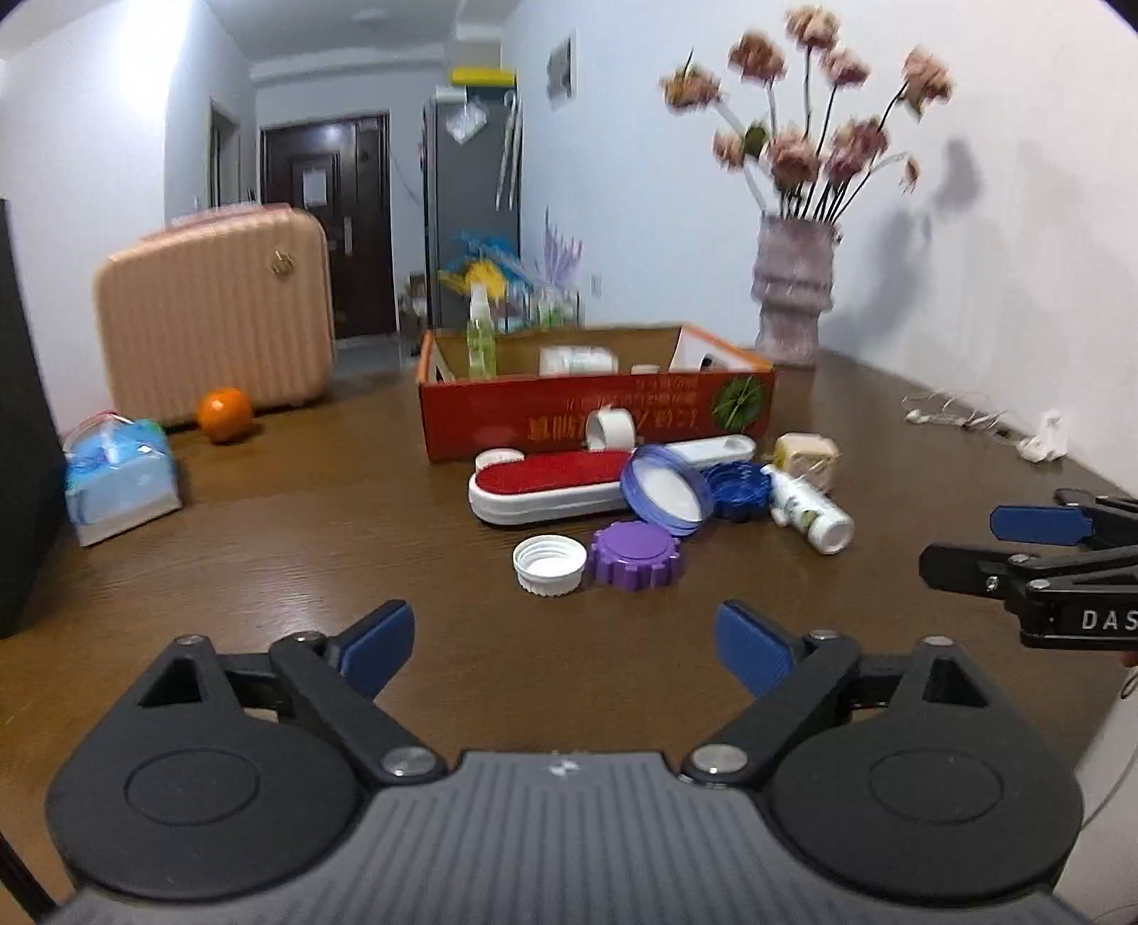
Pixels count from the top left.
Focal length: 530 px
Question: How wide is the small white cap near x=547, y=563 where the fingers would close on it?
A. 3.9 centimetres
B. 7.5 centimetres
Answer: A. 3.9 centimetres

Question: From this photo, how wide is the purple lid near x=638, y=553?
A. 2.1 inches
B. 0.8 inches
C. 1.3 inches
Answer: A. 2.1 inches

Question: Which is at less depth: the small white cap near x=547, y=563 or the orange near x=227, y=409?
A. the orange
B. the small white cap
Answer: B. the small white cap

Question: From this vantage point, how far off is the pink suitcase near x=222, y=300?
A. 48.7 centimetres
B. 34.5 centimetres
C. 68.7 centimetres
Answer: A. 48.7 centimetres

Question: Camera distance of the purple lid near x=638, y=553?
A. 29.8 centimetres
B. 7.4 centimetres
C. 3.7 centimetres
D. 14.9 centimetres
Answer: A. 29.8 centimetres

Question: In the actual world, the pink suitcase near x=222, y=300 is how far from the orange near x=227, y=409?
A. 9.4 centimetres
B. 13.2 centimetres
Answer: B. 13.2 centimetres

